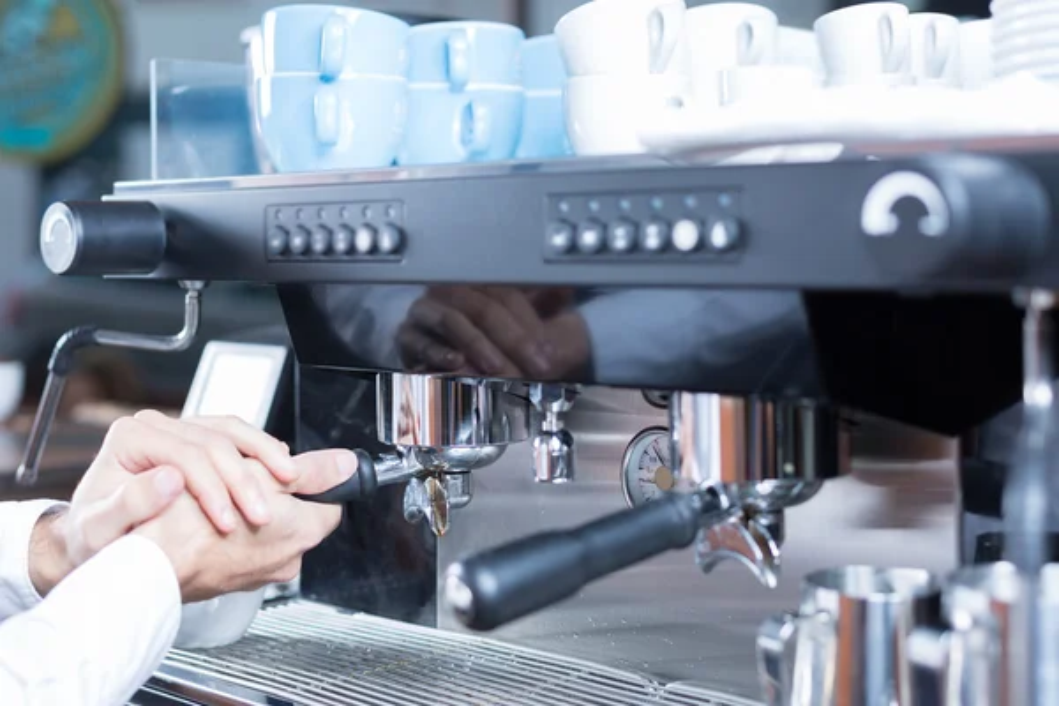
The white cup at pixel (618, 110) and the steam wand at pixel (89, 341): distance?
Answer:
Looks like 0.58 m.
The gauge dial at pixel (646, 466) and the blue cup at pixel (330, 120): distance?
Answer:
Looks like 0.32 m.
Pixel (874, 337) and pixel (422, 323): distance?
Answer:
Looks like 0.32 m.
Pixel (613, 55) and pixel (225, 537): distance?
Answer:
Looks like 0.40 m.
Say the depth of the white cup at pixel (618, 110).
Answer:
About 1.32 m.
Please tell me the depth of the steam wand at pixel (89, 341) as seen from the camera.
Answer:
The camera is 1.70 m from the steam wand at pixel (89, 341).
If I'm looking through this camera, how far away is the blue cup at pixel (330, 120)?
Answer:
It's about 1.45 m away.
